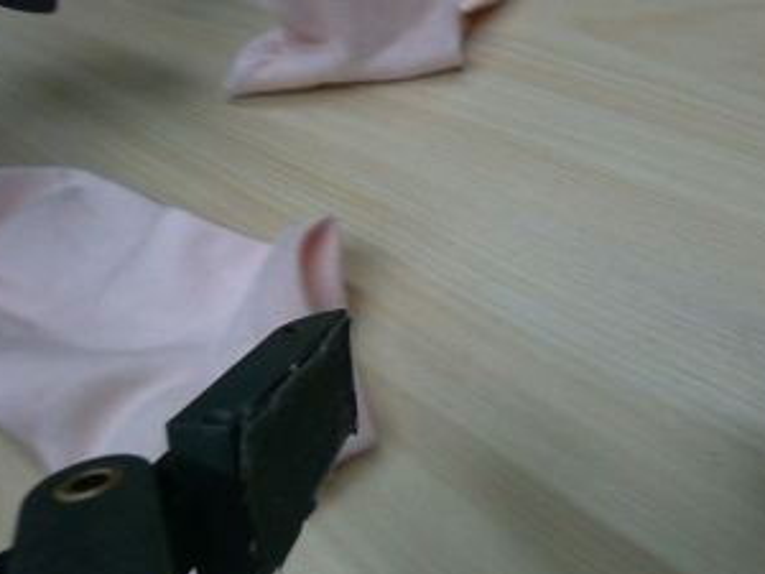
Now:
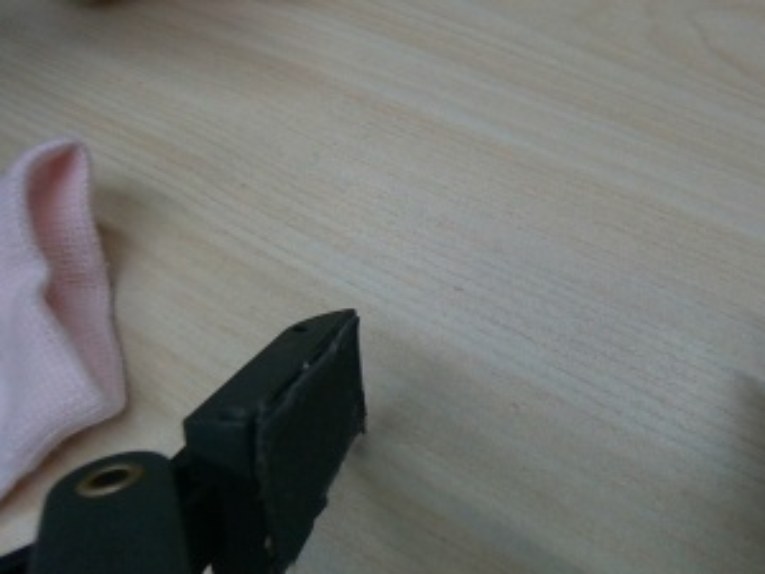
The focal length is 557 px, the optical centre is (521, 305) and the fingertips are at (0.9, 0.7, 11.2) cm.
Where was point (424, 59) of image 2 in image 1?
[602, 115]
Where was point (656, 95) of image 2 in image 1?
out of view
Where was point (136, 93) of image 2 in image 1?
[352, 159]
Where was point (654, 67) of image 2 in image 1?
out of view
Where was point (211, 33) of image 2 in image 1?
[411, 102]
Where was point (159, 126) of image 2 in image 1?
[373, 188]
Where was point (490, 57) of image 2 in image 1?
[665, 109]
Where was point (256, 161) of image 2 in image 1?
[458, 219]
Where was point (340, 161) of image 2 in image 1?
[531, 218]
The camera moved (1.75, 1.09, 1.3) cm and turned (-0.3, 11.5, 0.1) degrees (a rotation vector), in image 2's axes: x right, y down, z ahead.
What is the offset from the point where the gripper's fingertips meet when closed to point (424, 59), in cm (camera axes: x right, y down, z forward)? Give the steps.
Same point in image 1: (602, 115)
Lens distortion: small
Corrected for the turn = (602, 115) rotated by (0.3, -11.5, -0.1) degrees = (489, 113)
Shift in x = 489 − 424 = 65 px
Pixels from centre = 489 − 521 = -32 px
Depth = (focal length × move right − pixels from centre × move ahead) / shift = (557 × 1.75 − (-32) × 1.3) / 65 = (974.75 − (-41.6)) / 65 = 1016.35 / 65 = 15.6 cm
Right of the camera = (x − centre x) × depth / focal length = (424 − 521) × 15.6 / 557 = -2.7 cm
Down from the camera = (y − centre y) × depth / focal length = (59 − 305) × 15.6 / 557 = -6.9 cm
From the fingertips = (right, down, depth) − fingertips = (-2.7, -6.9, 15.6) − (0.9, 0.7, 11.2) = (-3.6, -7.6, 4.4) cm
Between the fingers? no
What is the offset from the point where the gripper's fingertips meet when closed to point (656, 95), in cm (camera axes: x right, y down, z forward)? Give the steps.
Same point in image 1: out of view, so can't triangulate
Depth by eye ≈ 14.5 cm
Right of the camera = (x − centre x) × depth / focal length = (656 − 521) × 14.5 / 557 = 3.5 cm
Down from the camera = (y − centre y) × depth / focal length = (95 − 305) × 14.5 / 557 = -5.5 cm
From the fingertips = (right, down, depth) − fingertips = (3.5, -5.5, 14.5) − (0.9, 0.7, 11.2) = (2.6, -6.2, 3.3) cm
Between the fingers? no
